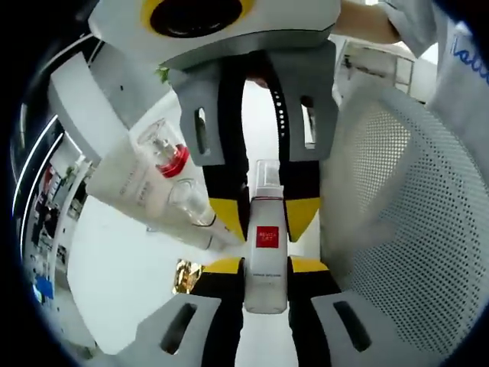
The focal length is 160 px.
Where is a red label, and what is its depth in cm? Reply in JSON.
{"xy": [267, 235], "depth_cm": 11.2}
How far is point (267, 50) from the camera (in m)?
0.053
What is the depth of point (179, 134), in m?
0.462
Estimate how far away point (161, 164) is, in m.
0.138
